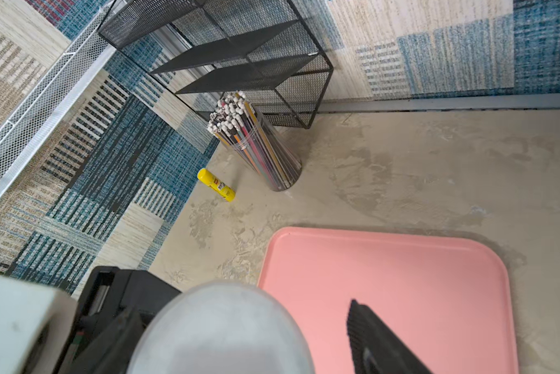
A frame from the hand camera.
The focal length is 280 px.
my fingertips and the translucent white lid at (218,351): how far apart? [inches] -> 0.6 inches
